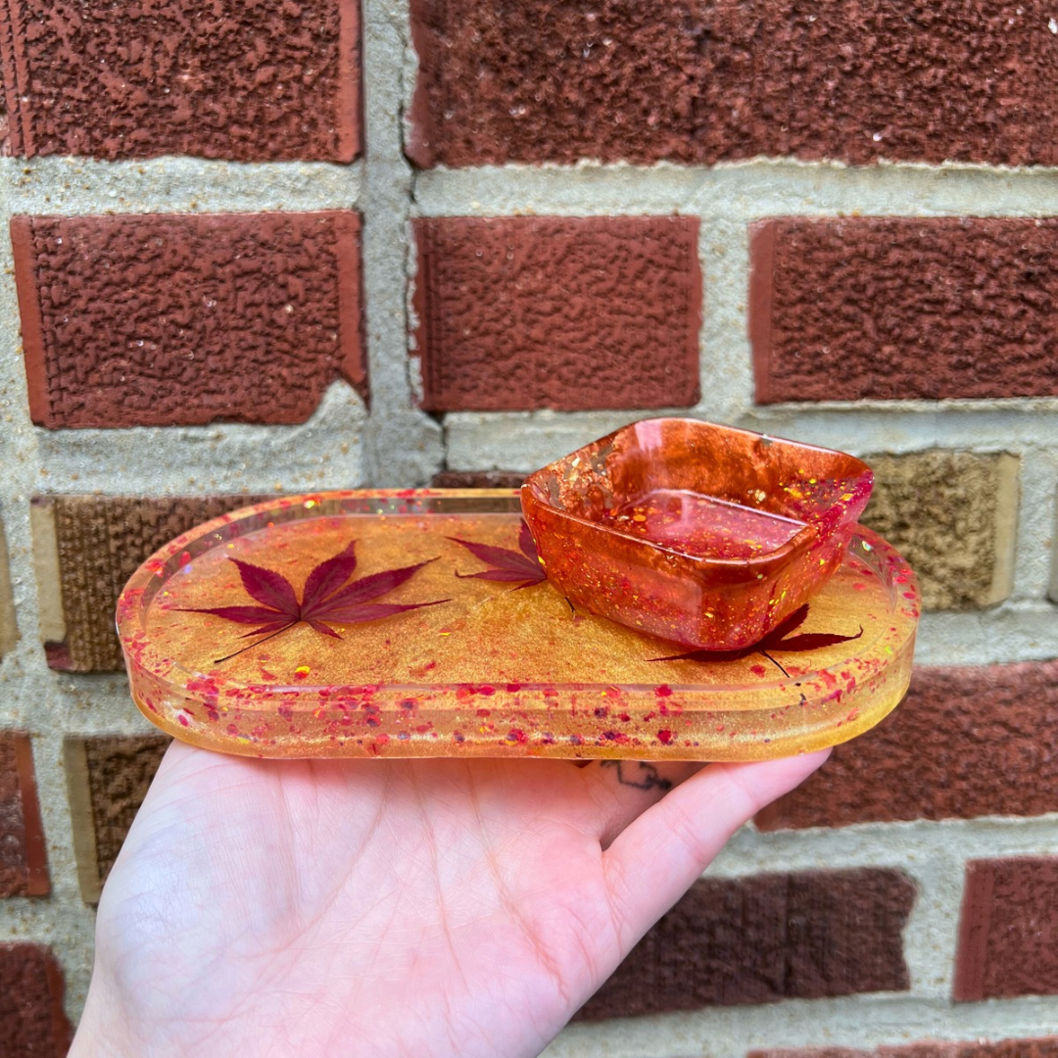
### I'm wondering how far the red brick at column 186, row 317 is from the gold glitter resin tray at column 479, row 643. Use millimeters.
around 151 mm

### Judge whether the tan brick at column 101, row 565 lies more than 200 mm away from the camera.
yes

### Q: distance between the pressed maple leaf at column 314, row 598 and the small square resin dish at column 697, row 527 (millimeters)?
around 118 mm

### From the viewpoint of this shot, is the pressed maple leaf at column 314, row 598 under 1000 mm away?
yes

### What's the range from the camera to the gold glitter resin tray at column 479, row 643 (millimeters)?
around 396 mm

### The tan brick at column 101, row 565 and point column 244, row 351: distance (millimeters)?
around 86 mm

